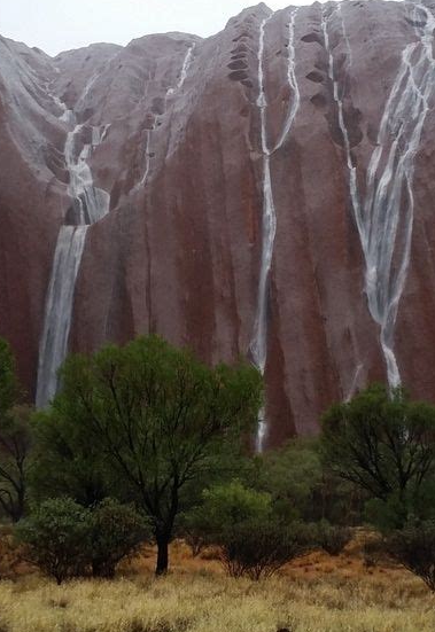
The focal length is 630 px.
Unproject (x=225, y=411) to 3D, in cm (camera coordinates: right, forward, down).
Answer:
(22, 1700, 258)

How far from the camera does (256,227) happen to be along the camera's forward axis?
44.9 meters

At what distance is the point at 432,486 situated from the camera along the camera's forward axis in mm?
22814

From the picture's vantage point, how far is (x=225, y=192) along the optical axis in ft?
154

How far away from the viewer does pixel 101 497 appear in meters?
19.7

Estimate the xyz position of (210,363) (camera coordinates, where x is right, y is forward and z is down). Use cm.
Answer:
(-45, 4115, 308)

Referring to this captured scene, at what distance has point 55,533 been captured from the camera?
1500 cm

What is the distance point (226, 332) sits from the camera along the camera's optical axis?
4182 centimetres

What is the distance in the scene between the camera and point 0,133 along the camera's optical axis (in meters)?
52.8

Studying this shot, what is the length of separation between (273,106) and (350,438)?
115ft

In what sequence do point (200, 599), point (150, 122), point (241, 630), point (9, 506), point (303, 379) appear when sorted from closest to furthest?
point (241, 630) → point (200, 599) → point (9, 506) → point (303, 379) → point (150, 122)

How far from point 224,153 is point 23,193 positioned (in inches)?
645

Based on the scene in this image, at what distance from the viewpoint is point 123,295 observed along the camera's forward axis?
45.2m

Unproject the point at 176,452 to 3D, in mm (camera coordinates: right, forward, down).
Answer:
(-1100, 16768, 3637)

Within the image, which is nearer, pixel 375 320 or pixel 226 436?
pixel 226 436

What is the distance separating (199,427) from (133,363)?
98.3 inches

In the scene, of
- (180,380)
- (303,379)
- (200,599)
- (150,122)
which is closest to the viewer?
(200,599)

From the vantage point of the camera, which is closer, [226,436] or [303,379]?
[226,436]

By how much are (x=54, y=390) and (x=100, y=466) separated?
2446 cm

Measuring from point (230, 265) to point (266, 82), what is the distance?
20086 mm

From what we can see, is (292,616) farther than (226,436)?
No

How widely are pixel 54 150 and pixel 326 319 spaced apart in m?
33.8

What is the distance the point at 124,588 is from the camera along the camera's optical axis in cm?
1284
